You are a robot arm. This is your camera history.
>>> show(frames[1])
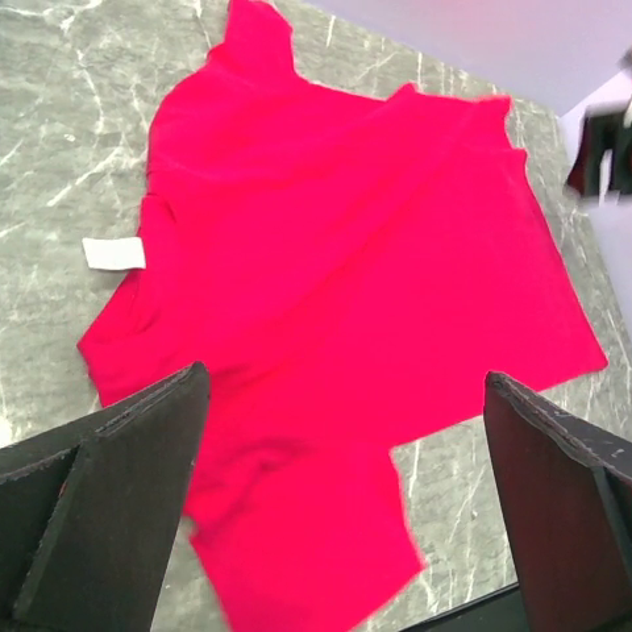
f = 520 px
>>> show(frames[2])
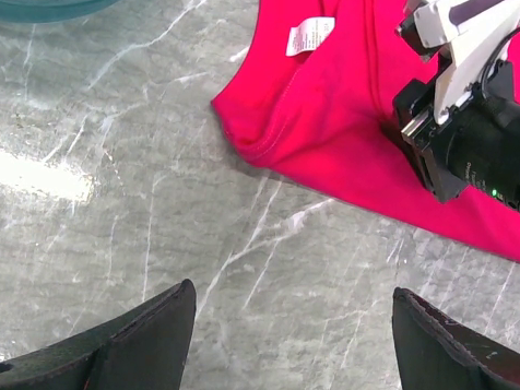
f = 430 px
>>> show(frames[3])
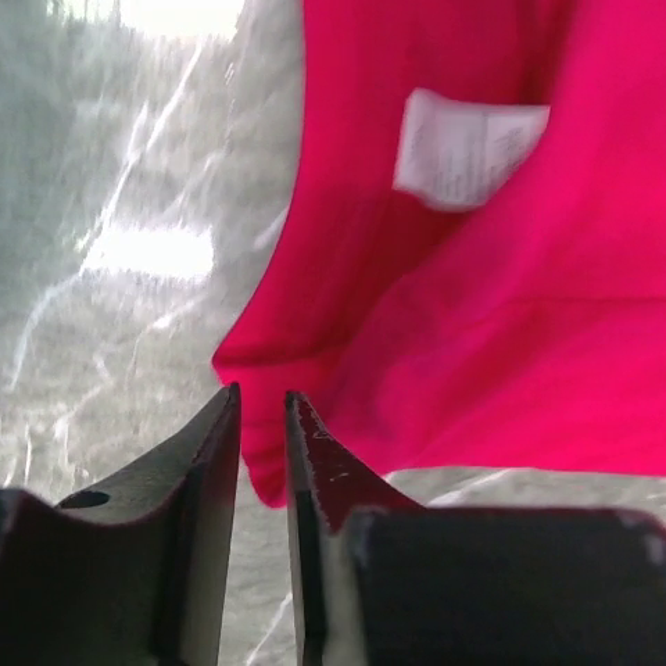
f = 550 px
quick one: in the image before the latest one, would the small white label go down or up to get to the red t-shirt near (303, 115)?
down
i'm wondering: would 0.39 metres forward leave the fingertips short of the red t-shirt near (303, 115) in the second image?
no
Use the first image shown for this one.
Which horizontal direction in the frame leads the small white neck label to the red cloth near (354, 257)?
right
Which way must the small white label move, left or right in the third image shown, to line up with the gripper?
left
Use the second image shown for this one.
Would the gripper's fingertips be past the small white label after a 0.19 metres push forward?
no
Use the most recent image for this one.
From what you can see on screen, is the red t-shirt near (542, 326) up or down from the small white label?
down
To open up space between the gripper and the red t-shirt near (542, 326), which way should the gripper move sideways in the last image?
left
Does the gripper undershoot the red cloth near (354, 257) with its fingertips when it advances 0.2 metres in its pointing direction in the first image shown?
yes
